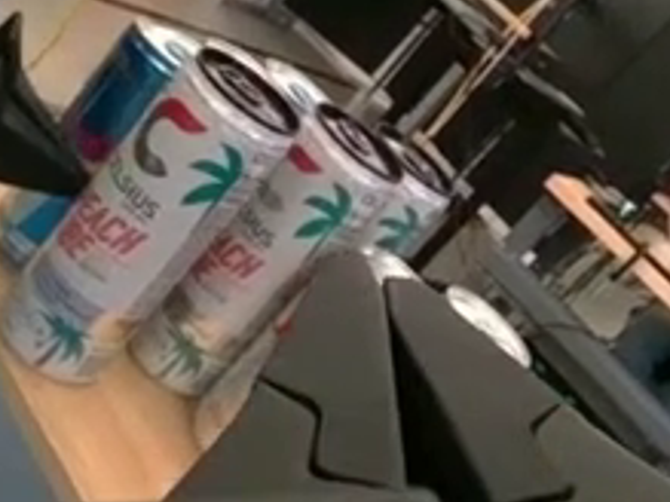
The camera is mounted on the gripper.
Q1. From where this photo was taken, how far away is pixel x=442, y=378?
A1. Around 8.5 cm

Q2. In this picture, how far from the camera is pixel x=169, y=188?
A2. Around 40.3 cm

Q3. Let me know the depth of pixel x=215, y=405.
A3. Around 49.8 cm

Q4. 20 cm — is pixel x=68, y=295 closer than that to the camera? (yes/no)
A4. No

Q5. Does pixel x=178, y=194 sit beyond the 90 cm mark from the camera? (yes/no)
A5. No

